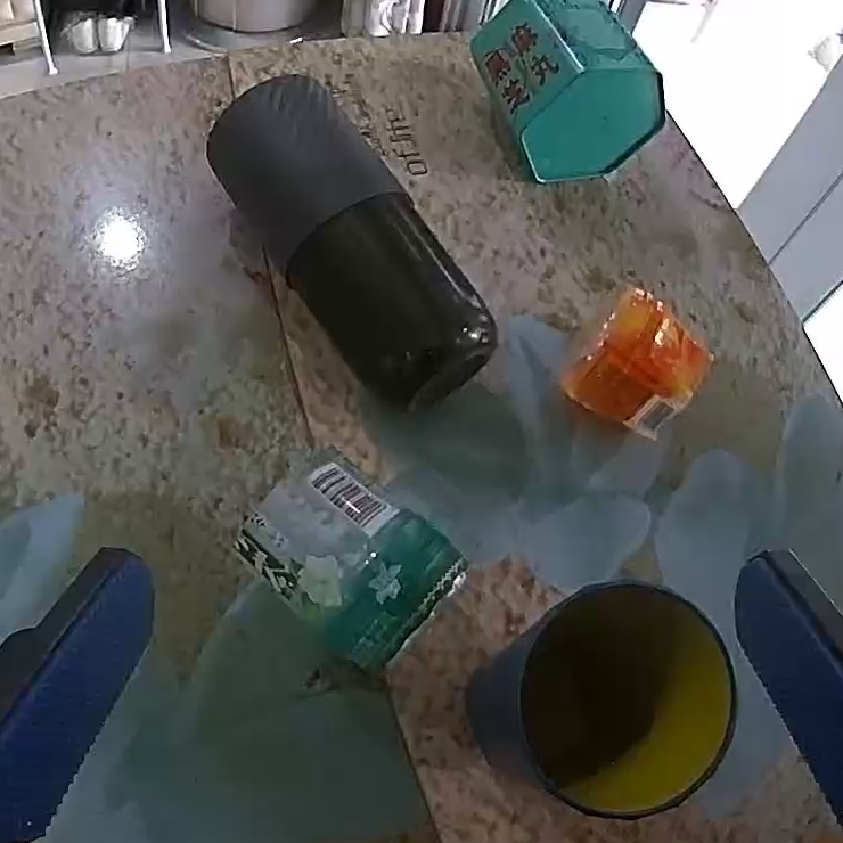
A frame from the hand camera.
After rotating the image a quarter turn to the right, would the orange jar located at column 633, row 362 sit below or above the black flask?
Below

After releasing the green jar located at column 353, row 566, which way in the camera image should the wrist move to get to the dark blue cup, left or right?
Right

Sweeping across the image from its left edge, which of the black flask or the dark blue cup would the gripper draw level with first?
The black flask

With 12 o'clock as straight ahead, which is closer to the direction of the orange jar located at column 633, row 362 for a viewer at the camera looking where it looks: 9 o'clock or 3 o'clock?
3 o'clock

